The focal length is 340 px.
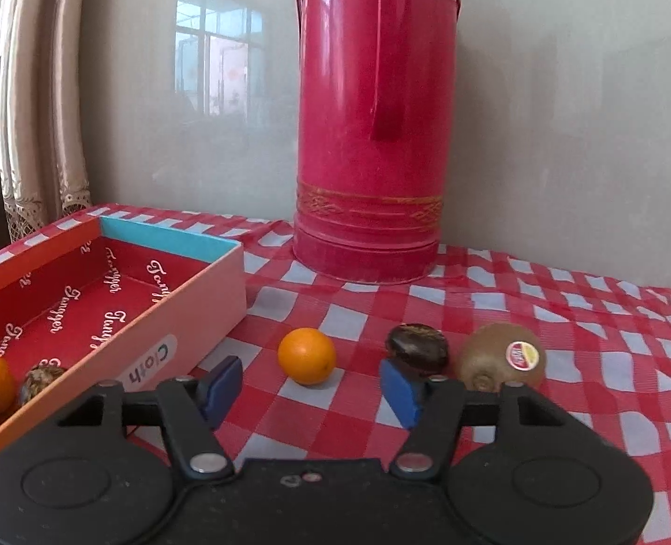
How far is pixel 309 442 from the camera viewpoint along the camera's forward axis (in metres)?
0.158

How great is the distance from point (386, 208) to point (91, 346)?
0.249 meters

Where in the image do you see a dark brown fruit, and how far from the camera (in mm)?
[418, 348], 194 mm

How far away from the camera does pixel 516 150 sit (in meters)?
0.356

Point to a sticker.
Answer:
(525, 356)

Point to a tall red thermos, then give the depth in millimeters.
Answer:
(371, 122), 240 millimeters

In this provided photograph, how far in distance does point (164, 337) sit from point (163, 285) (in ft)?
0.400

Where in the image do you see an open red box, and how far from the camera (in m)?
[200,302], 0.189 m

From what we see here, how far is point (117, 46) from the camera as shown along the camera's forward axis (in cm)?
42.7

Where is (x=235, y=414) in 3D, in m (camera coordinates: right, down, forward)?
(-0.052, 0.075, 0.169)

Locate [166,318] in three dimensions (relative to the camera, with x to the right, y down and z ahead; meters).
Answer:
(-0.085, 0.023, 0.160)

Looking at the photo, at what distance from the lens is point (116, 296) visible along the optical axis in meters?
0.253

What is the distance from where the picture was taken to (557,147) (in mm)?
337

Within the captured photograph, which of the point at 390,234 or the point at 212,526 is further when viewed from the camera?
the point at 390,234

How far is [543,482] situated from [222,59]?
52.7 centimetres

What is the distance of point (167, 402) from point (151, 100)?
55.3 cm

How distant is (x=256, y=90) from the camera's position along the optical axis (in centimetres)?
41.2

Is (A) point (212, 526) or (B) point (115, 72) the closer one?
(A) point (212, 526)

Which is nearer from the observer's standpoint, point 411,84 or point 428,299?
point 411,84

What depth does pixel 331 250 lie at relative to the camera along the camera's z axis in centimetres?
30.3

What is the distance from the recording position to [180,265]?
252 millimetres
